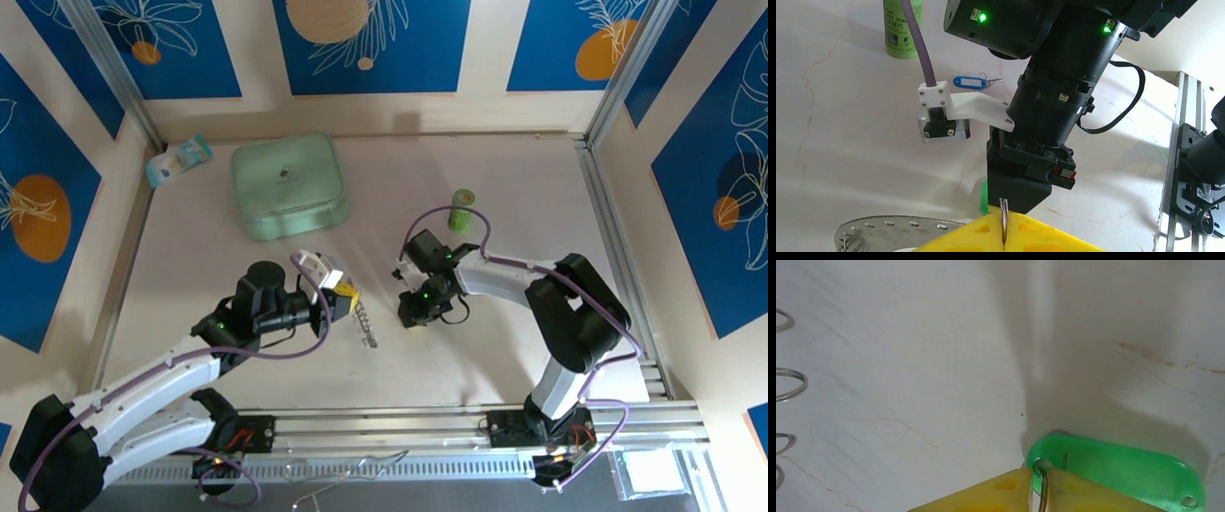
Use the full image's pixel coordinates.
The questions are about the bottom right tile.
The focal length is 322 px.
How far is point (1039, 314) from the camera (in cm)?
8.6
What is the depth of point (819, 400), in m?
0.141
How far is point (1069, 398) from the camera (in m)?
0.090
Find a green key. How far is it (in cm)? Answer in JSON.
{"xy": [1119, 471], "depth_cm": 8.8}
